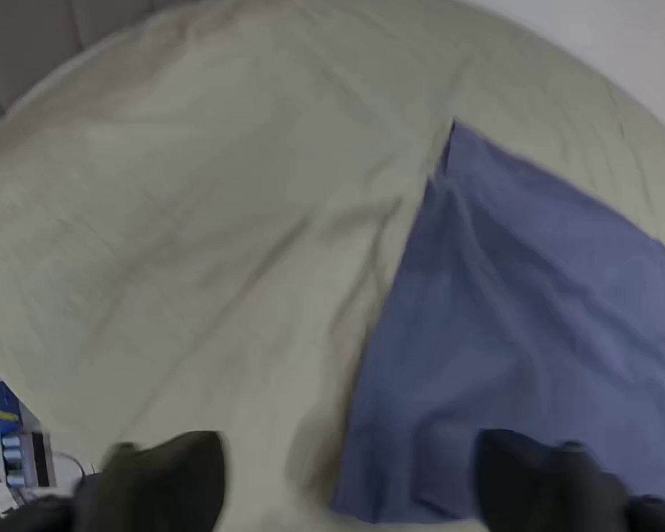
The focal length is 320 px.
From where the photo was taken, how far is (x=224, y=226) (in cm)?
19.0

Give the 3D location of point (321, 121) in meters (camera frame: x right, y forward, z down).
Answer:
(-0.010, 0.254, -0.121)

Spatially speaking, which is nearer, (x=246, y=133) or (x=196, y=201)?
(x=196, y=201)

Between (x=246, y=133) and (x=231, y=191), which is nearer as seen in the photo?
(x=231, y=191)

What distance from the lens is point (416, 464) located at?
0.438ft

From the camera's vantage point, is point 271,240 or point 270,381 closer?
point 270,381

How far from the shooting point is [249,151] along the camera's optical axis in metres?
0.226

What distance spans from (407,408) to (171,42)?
495 mm

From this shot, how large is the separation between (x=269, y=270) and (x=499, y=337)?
0.459 ft

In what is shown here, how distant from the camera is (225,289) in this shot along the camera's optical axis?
16.8cm

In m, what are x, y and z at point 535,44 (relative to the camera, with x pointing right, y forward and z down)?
(0.501, 0.587, -0.579)

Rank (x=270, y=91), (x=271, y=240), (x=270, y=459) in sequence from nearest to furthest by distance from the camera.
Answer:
(x=270, y=459)
(x=271, y=240)
(x=270, y=91)

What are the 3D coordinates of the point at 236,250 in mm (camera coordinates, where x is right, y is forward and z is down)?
(-56, 182, -9)

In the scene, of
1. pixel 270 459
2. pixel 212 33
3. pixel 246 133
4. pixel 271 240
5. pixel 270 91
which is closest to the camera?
pixel 270 459

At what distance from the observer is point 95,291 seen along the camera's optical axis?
0.518 ft

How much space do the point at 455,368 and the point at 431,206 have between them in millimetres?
112

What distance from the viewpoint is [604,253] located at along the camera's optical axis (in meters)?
0.225

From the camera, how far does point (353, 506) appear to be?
120mm

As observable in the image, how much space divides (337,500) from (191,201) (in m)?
0.192

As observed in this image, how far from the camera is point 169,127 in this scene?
238 mm

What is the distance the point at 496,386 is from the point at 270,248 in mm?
152

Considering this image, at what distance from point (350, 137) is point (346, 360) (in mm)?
175

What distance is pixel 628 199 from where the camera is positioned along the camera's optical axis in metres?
0.281
